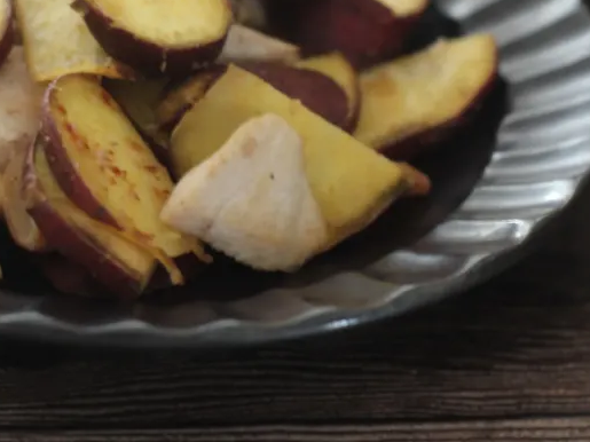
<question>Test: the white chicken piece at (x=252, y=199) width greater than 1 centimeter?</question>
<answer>Yes.</answer>
